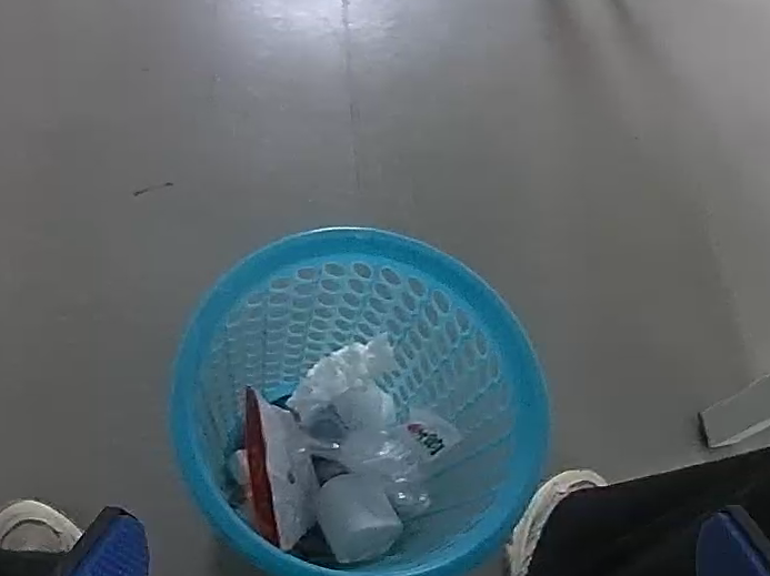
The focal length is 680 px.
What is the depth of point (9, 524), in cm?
51.4
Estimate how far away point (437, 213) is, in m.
0.865
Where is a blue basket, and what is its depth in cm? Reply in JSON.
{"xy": [315, 293], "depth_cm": 55.5}
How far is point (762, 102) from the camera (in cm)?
125.6
